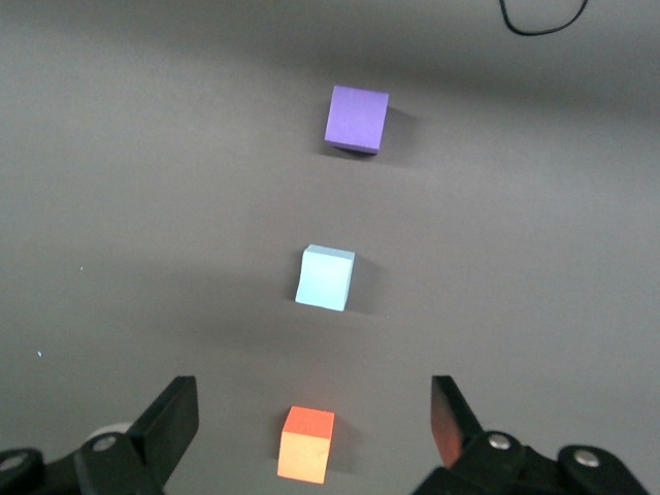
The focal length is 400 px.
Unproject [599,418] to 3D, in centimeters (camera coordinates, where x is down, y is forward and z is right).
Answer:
(21.8, 50.9, 34.4)

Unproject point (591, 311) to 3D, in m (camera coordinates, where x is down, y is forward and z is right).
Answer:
(0.078, 0.492, 0.322)

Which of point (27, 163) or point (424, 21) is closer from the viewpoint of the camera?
point (424, 21)

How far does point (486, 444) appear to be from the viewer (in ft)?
0.342

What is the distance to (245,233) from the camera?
1.733 ft

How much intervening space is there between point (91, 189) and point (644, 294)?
728mm

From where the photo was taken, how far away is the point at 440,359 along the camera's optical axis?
52.2 cm

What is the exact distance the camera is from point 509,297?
1.644 feet

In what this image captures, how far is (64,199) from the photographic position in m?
0.550

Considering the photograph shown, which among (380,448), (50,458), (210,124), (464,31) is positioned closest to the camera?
(464,31)

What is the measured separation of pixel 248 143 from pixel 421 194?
9.03 inches

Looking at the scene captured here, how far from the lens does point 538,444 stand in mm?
522

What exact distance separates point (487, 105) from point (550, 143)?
88 millimetres

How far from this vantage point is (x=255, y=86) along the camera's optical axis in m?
0.501

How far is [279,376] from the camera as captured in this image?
1.806 feet

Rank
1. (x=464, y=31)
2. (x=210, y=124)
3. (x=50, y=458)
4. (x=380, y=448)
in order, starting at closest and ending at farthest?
(x=464, y=31) < (x=210, y=124) < (x=380, y=448) < (x=50, y=458)

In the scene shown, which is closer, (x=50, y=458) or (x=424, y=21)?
(x=424, y=21)

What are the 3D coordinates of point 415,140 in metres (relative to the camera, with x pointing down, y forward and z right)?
(-0.133, 0.488, 0.101)

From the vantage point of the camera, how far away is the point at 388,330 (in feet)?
1.721

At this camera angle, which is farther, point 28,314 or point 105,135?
point 28,314

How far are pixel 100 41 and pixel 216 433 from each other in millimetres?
557

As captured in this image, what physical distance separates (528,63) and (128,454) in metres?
0.531

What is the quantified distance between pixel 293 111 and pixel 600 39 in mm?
365
